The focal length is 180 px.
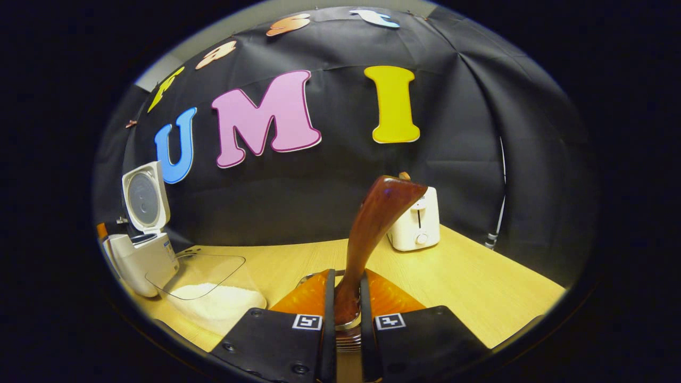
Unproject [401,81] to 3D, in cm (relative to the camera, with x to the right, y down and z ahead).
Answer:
(18.6, -40.9, 39.4)

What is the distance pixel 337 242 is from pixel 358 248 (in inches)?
17.90

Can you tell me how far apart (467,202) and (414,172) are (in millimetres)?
235

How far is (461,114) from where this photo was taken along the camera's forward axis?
403 mm

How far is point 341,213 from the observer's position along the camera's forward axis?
523mm

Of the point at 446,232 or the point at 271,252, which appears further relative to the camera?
the point at 271,252

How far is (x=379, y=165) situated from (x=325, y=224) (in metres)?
0.266

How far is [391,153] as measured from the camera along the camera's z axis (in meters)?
0.470

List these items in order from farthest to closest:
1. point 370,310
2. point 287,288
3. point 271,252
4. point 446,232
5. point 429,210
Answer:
point 271,252
point 446,232
point 429,210
point 287,288
point 370,310

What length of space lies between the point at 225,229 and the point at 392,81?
2.686 ft

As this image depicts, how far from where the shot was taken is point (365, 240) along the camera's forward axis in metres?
0.099

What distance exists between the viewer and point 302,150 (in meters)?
0.452

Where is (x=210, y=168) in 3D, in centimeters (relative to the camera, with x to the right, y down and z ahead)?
(-44.5, -10.6, 44.0)

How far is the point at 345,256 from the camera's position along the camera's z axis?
0.424 metres

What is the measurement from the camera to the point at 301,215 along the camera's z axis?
51.7 centimetres

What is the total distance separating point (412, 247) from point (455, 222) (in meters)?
0.280

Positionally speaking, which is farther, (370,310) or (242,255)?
(242,255)

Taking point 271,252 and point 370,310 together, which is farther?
point 271,252

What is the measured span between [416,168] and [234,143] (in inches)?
22.56

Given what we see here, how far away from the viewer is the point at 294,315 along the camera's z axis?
64 mm

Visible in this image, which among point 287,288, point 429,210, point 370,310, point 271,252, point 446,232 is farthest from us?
point 271,252

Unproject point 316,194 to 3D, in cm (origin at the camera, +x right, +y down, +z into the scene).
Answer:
(-7.8, -0.7, 49.6)

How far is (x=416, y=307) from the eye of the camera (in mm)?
72
